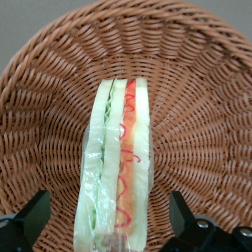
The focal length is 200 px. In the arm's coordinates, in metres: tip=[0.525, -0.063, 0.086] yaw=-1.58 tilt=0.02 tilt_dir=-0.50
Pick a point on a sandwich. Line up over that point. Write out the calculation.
Sandwich: at (117, 168)
Going straight down, the gripper lands at: (111, 194)
Gap right in the image ≈ 0.006 m
Gap up in the image ≈ 0.025 m
Image right, in the arm's axes = (cos(yaw), sin(yaw)) = (cos(-1.58), sin(-1.58)) = (-0.009, -1.000)
Image up, in the arm's axes = (-sin(yaw), cos(yaw)) = (1.000, -0.009)
Move = gap right · image right + gap up · image up = 0.006 · (-0.009, -1.000) + 0.025 · (1.000, -0.009) = (0.025, -0.006) m
Target = tip + move = (0.525, -0.063) + (0.025, -0.006) = (0.550, -0.069) m
Distance to move = √(0.025² + (-0.006)²) = 0.026 m
Lined up already (within 0.02 m)? 0.026 ≥ 0.02, so no
